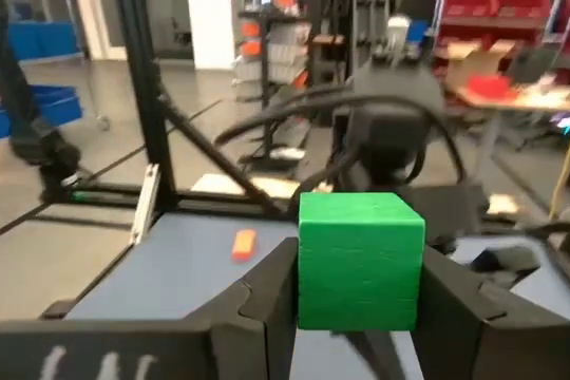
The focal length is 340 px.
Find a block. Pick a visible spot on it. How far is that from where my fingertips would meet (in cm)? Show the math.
Where the fingertips would meet: at (346, 250), depth ≈ 10.9 cm
Block: at (360, 227), depth ≈ 8.1 cm
Ahead = object depth − fingertip depth = 8.1 − 10.9 = -2.8 cm
Right of the fingertips ≈ 0.1 cm
Down from the fingertips ≈ -1.0 cm
Distance = √(ahead² + right² + down²) = √((-2.8)² + 0.1² + (-1.0)²) = 3.0 cm
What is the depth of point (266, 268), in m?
0.080
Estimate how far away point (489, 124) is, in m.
2.491
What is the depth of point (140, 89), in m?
0.561
